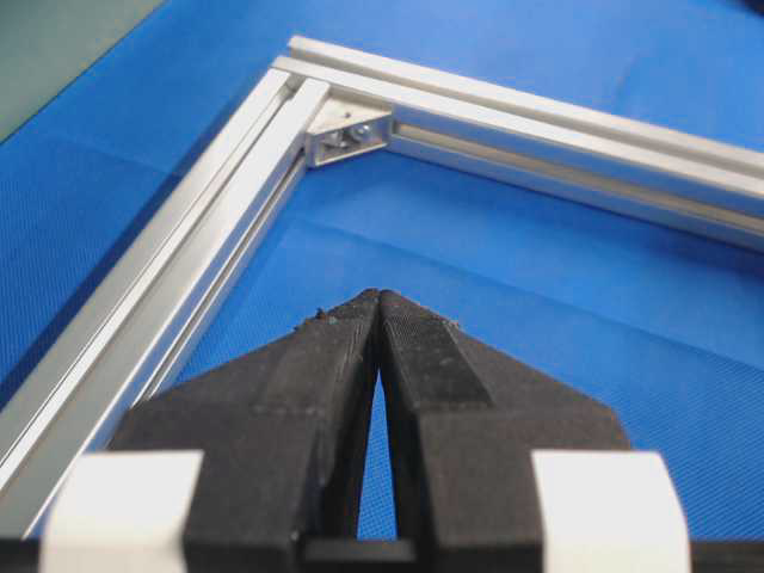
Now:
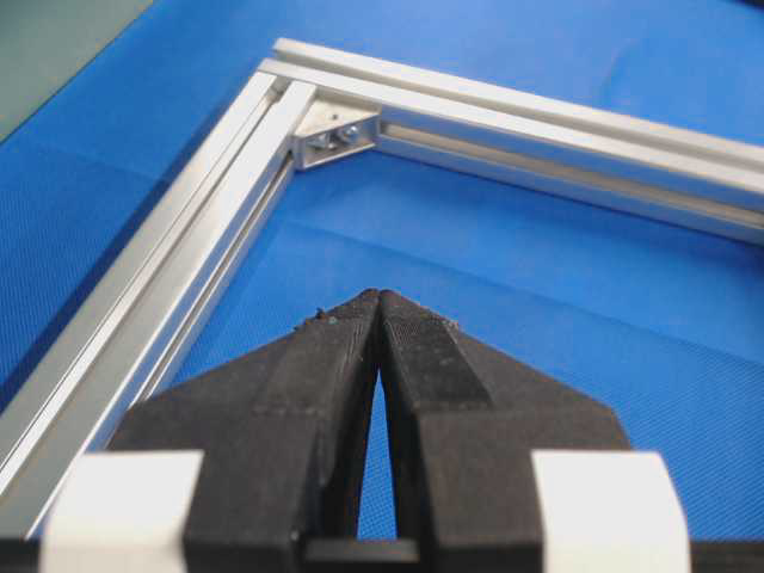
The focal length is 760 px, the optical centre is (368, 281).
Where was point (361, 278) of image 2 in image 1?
[368, 278]
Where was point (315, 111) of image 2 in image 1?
[328, 109]
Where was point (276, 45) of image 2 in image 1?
[290, 43]
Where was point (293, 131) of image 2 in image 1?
[305, 129]
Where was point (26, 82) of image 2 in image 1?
[40, 75]
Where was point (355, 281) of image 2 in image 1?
[363, 279]
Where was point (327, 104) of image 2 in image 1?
[340, 102]
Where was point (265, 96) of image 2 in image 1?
[278, 93]
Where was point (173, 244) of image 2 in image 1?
[183, 238]
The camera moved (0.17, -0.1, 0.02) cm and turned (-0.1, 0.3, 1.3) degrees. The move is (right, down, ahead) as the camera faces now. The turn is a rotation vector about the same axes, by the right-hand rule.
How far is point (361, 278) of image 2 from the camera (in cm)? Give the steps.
In image 1: (368, 278)
Lens distortion: small
Corrected for the turn = (368, 278) rotated by (0.1, -0.3, -1.3) degrees = (364, 277)
Disparity in x = 364 - 361 = 3 px, too small to triangulate
Depth by eye ≈ 29.6 cm
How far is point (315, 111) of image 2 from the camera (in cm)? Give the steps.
In image 1: (328, 109)
Lens distortion: small
Corrected for the turn = (328, 109) rotated by (0.1, -0.3, -1.3) degrees = (320, 109)
Disparity in x = 320 - 315 = 5 px, too small to triangulate
Depth by eye ≈ 32.9 cm
